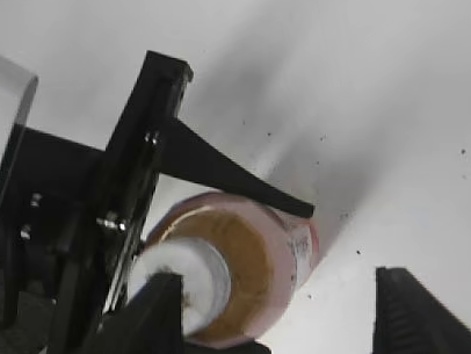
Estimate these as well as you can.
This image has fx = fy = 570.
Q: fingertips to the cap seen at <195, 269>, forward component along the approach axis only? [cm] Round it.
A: Roughly 5 cm ahead of the tips.
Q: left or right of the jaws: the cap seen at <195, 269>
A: For the cap seen at <195, 269>, it's left.
